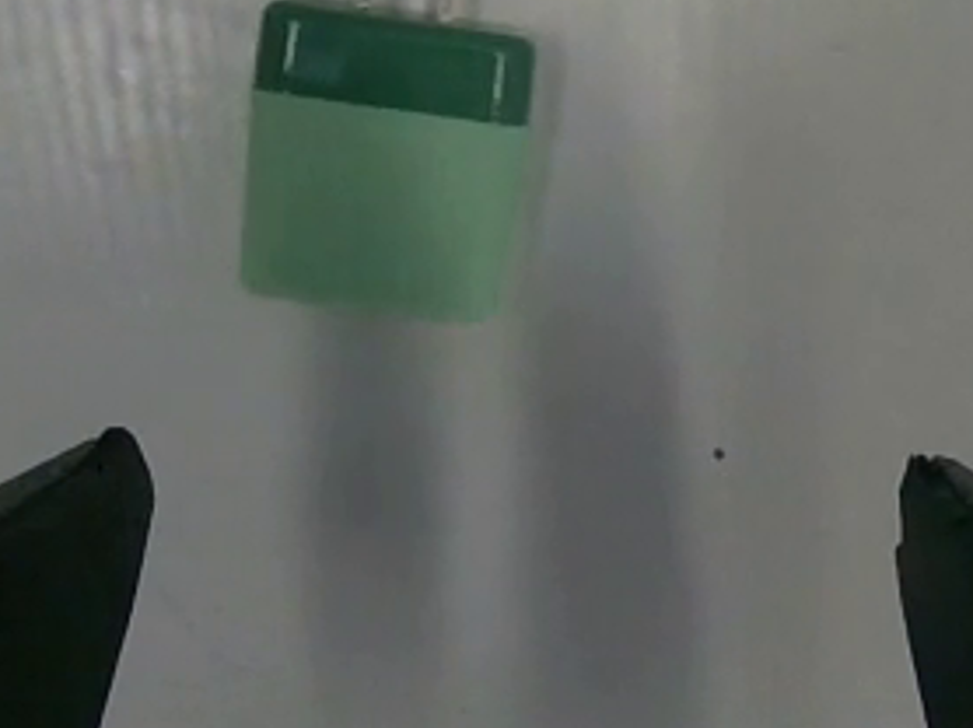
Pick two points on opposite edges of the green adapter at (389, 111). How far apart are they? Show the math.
True size ≈ 4.2 cm
Edge pixels: (252, 98), (530, 126)
Apparent size = sqrt((530 - 252)^2 + (126 - 98)^2) = 279 px
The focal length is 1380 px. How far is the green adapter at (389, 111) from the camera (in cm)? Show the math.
Depth = focal length * true size / apparent size = 1380 * 4.2 / 279 = 20.8 cm
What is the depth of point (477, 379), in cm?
24.1
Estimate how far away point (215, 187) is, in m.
0.229
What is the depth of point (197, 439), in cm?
23.9
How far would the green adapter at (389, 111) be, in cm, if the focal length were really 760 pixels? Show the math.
Depth = focal length * true size / apparent size = 760 * 4.2 / 279 = 11.4 cm
